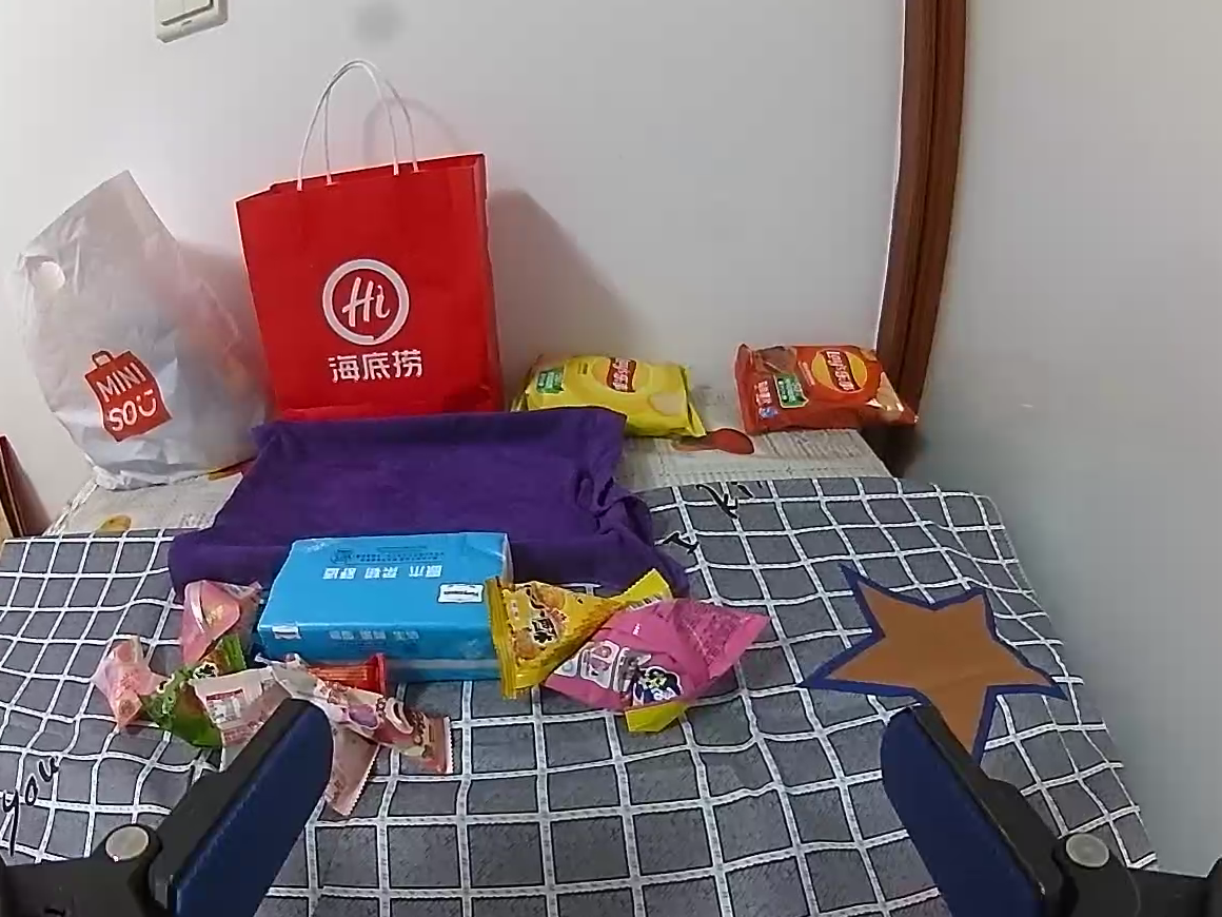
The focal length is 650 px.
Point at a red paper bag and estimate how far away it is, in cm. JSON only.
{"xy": [369, 268], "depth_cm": 52.5}
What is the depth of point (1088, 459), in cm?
43.9
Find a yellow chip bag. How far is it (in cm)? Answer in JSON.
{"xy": [644, 391], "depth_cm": 65.1}
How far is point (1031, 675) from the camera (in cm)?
37.7
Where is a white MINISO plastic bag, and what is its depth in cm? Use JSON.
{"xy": [146, 367], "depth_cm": 50.0}
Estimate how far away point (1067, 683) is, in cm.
38.1
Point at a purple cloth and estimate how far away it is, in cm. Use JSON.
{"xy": [532, 476], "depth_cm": 57.5}
